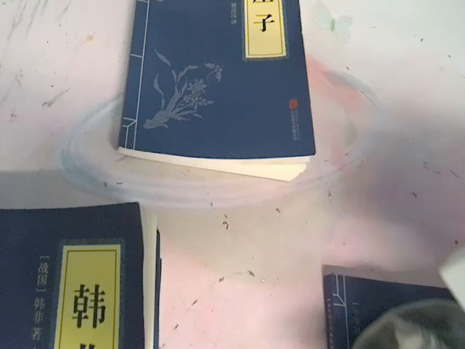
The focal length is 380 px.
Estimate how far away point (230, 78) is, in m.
0.28
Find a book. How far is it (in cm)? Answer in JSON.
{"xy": [217, 87], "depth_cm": 27.3}
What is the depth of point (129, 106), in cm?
25.7
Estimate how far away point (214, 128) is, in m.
0.26
